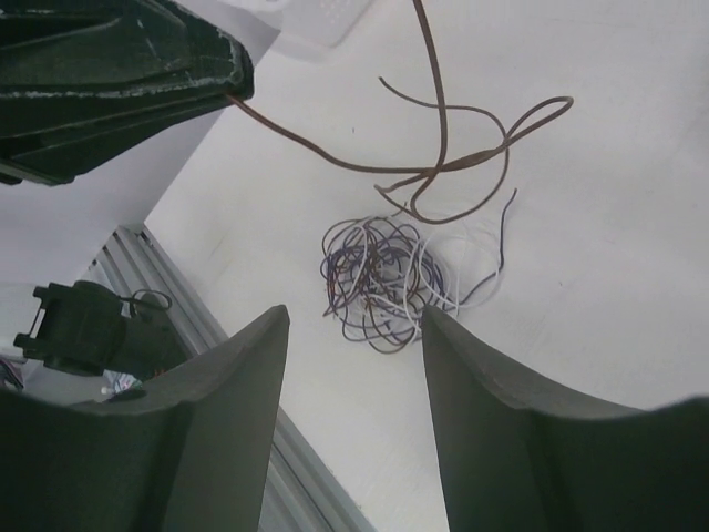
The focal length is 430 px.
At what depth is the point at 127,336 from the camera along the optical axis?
1.526 feet

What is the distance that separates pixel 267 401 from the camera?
118mm

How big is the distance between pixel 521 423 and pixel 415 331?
0.298 meters

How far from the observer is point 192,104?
11.6 centimetres

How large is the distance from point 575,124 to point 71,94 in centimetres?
35.8

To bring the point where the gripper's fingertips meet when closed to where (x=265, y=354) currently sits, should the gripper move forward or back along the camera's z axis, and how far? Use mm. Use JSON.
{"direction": "back", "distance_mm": 34}

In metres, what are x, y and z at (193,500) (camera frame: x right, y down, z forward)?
(-0.026, 0.037, 0.069)

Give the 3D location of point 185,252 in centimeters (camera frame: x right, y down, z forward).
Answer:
(-23.4, -2.7, 59.1)

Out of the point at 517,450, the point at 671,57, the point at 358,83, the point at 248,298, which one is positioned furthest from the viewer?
the point at 358,83

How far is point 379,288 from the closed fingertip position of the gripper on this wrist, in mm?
244

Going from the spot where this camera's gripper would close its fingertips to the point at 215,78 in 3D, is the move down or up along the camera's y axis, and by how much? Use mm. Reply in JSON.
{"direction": "up", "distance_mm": 66}

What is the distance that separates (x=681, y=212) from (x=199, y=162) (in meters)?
0.611

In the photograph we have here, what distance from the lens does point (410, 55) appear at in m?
0.494

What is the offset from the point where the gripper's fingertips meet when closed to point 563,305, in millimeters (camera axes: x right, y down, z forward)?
(148, 6, 153)

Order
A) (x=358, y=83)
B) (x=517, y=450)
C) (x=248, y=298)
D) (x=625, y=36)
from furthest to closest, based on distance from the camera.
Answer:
(x=358, y=83)
(x=248, y=298)
(x=625, y=36)
(x=517, y=450)

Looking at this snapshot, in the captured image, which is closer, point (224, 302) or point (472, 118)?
point (472, 118)

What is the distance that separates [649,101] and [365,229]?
0.253 meters

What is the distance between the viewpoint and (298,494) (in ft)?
1.172

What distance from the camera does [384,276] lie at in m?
0.395

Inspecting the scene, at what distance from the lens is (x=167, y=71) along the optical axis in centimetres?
10.5

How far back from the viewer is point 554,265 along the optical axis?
31.6 cm

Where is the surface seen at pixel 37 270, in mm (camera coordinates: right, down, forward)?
(-510, -1, 685)

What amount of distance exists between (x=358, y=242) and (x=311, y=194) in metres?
0.102

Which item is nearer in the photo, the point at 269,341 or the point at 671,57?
the point at 269,341

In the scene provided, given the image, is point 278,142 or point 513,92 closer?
point 513,92

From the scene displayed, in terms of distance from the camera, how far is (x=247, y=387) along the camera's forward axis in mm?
98

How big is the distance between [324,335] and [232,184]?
293mm
